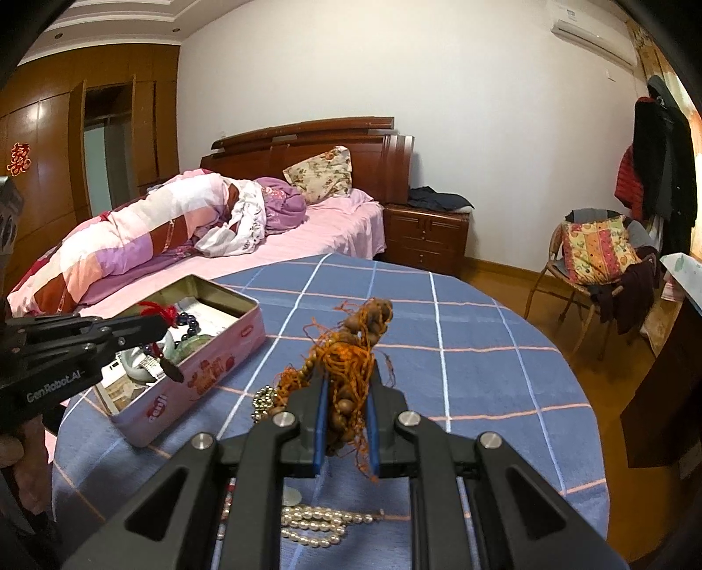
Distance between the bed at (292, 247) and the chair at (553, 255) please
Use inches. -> About 49.5 inches, straight-line.
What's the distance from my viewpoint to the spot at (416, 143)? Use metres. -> Roughly 1.641 metres from the viewpoint.
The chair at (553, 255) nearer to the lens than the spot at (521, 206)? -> Yes.
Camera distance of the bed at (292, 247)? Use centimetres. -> About 100.8 centimetres.
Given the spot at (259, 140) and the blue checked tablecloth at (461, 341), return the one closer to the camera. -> Going with the blue checked tablecloth at (461, 341).
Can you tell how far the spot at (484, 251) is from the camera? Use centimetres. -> The spot at (484, 251) sits about 181.3 centimetres away.
